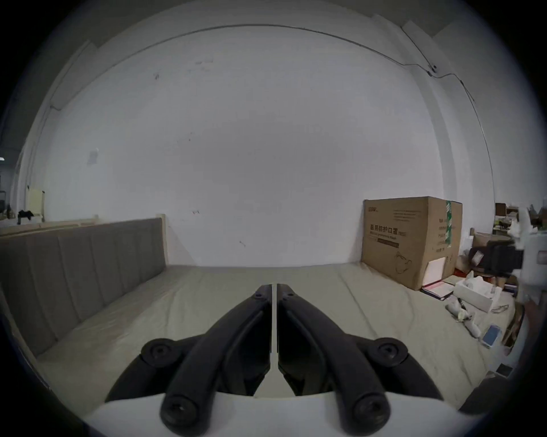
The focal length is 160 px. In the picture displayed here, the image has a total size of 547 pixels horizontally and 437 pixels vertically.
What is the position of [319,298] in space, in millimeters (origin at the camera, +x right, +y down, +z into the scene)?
(206, 358, 662)

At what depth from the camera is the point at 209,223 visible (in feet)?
3.49

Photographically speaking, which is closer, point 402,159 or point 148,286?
point 148,286

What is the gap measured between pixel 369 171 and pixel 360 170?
93 mm

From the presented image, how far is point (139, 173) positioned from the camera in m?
0.99

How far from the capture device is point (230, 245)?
42.66 inches

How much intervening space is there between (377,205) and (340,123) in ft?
2.32

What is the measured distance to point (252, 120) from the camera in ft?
3.42

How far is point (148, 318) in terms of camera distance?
16.09 inches

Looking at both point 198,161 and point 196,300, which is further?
point 198,161

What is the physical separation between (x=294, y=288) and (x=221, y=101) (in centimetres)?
140.2

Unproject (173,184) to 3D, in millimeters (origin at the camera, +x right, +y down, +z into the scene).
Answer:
(-735, -257, 1022)

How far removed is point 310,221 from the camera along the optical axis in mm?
1120

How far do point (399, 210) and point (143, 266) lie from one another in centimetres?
153.3

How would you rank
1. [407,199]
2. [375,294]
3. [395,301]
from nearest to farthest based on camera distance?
[395,301] < [375,294] < [407,199]

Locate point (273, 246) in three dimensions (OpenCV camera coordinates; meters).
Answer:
(0.001, 0.187, 1.108)

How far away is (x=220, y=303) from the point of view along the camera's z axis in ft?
2.00

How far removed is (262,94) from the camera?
103.4 cm

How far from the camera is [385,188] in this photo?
1.15m

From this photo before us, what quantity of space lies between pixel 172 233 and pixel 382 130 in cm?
195.9

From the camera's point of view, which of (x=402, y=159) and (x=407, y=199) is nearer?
(x=407, y=199)

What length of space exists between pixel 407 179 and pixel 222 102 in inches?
68.43

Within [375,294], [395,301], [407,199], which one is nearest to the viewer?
[395,301]
